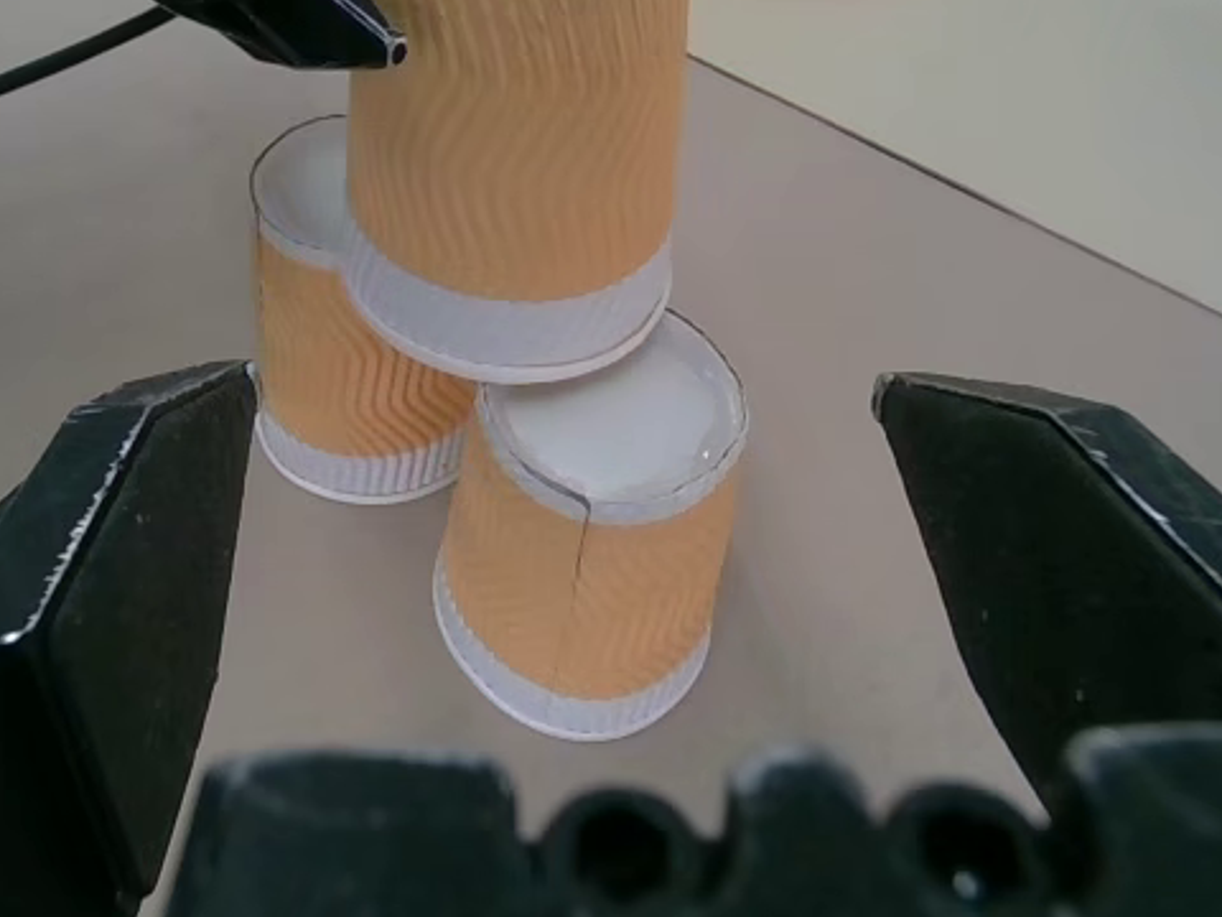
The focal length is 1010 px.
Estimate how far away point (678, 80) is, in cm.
18.4
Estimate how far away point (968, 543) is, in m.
0.085
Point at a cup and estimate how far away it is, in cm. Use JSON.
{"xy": [360, 424], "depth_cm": 26.1}
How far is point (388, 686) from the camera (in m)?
0.240
